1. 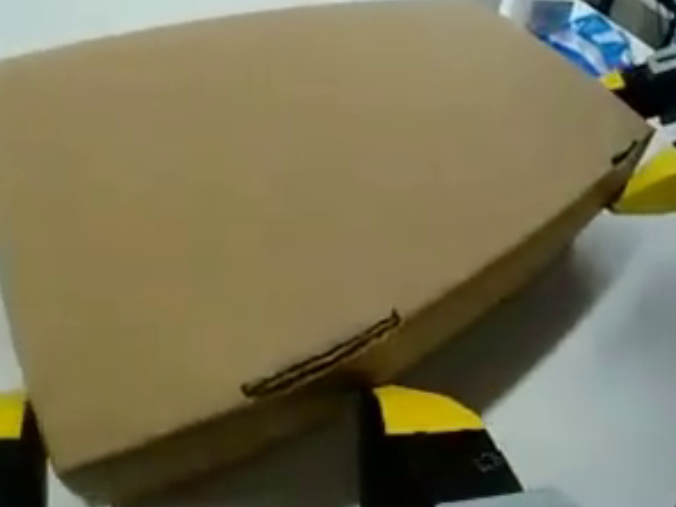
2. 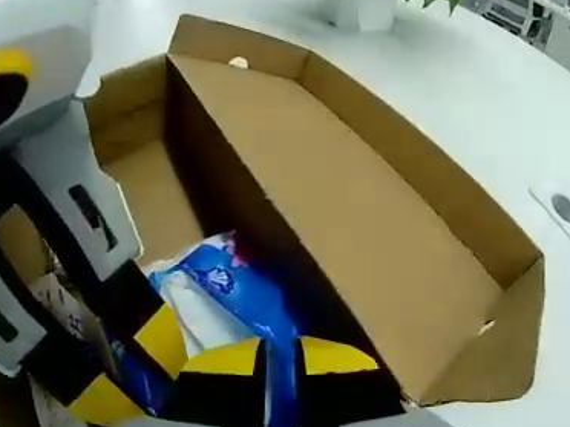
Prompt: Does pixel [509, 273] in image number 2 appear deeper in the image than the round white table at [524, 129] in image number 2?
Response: no

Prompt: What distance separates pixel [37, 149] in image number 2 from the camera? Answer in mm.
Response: 82

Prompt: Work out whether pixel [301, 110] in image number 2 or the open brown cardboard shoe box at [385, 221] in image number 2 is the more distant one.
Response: pixel [301, 110] in image number 2

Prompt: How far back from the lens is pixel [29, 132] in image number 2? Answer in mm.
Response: 76

